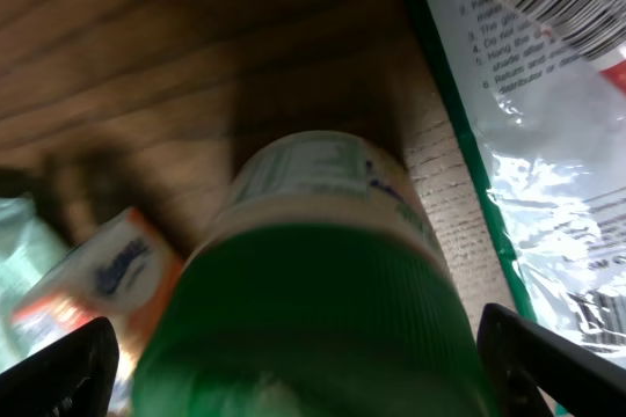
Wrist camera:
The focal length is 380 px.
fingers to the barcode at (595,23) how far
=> approx 10.3 cm
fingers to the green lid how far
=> approx 4.2 cm
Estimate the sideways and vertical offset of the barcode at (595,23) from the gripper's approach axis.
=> 6.8 cm right; 7.4 cm up
